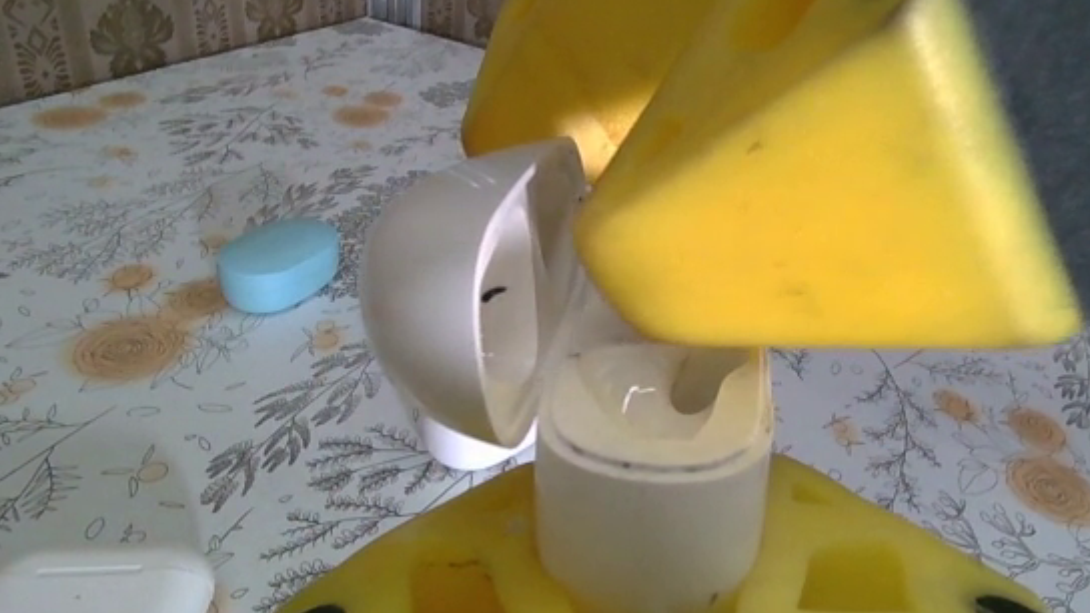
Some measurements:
Of the lid seen at (467, 315) and the pale teal case seen at (277, 265), the more distant from the viewpoint is the pale teal case.
From the image, the width of the pale teal case seen at (277, 265) is estimated at 5.5 cm.
Straight-line distance, the lid seen at (467, 315) to the white charging case seen at (648, 515): 2.0 cm.
